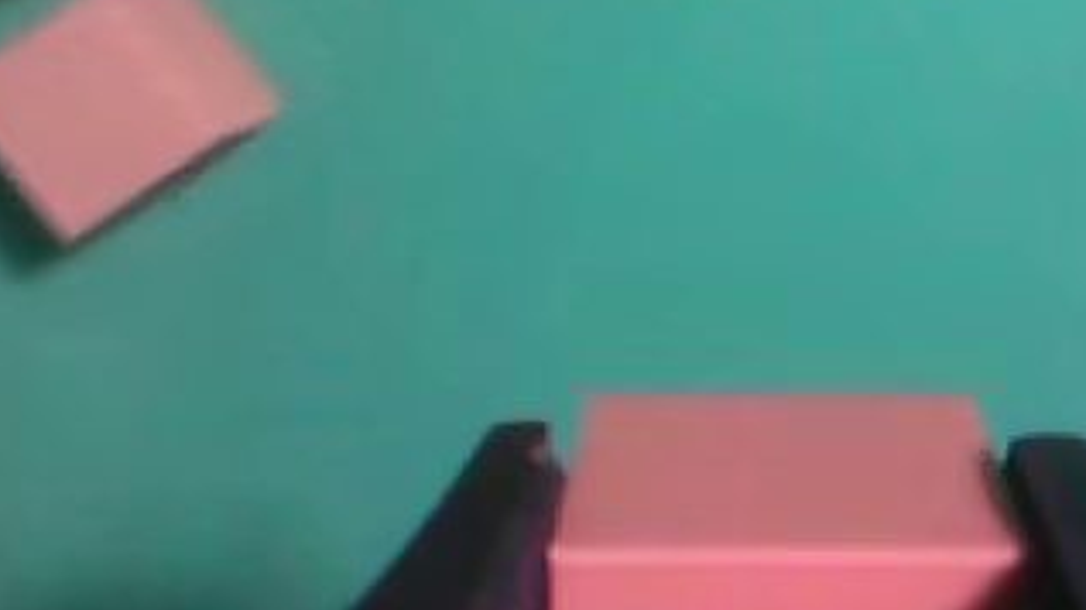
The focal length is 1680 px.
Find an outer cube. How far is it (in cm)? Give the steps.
Position in the image: (121, 87)
Opposite edges: (7, 173), (219, 28)
Size in the image = √((219 − 7)² + (173 − 28)²) = 257 px
Real size ≈ 3.9 cm
Distance = focal length × real size ÷ size in the image = 1680 × 3.9 ÷ 257 = 25.5 cm
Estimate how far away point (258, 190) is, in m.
0.284
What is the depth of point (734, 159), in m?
0.282
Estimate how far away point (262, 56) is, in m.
0.282
